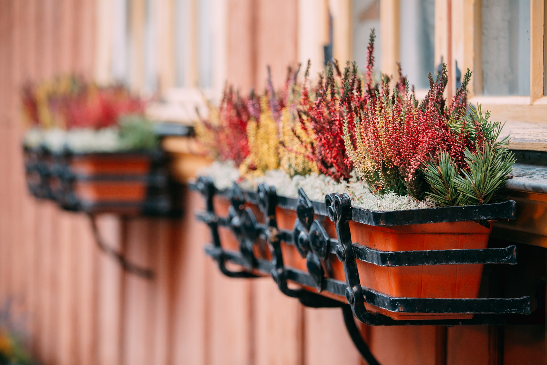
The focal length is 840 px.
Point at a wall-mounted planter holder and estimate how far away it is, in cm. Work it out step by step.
Position in the image: (366, 257)
Endpoints: (199, 218), (541, 309)
Span in pixels = sqrt((541 - 199)^2 + (309 - 218)^2) = 354 px
Actual span: about 61.2 cm
Distance from the camera = focal length * actual span / span in pixels = 840 * 61.2 / 354 = 145.2 cm
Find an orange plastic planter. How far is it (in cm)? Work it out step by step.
Position in the image: (391, 242)
Endpoints: (221, 231), (481, 273)
Span in pixels = sqrt((481 - 221)^2 + (273 - 231)^2) = 263 px
Actual span: about 44.4 cm
Distance from the camera = focal length * actual span / span in pixels = 840 * 44.4 / 263 = 141.8 cm
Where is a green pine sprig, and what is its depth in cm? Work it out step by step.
Position in the image: (484, 175)
Endpoints: (463, 205), (503, 147)
Span in pixels = sqrt((503 - 463)^2 + (205 - 147)^2) = 70 px
Actual span: about 11.6 cm
Distance from the camera = focal length * actual span / span in pixels = 840 * 11.6 / 70 = 139.2 cm
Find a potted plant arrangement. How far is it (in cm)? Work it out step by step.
Position in the image: (369, 173)
Endpoints: (198, 127), (513, 217)
Span in pixels = sqrt((513 - 198)^2 + (217 - 127)^2) = 328 px
Actual span: about 57.9 cm
Distance from the camera = focal length * actual span / span in pixels = 840 * 57.9 / 328 = 148.3 cm
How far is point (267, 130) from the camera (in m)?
1.87
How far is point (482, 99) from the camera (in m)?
1.68
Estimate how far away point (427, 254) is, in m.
1.38
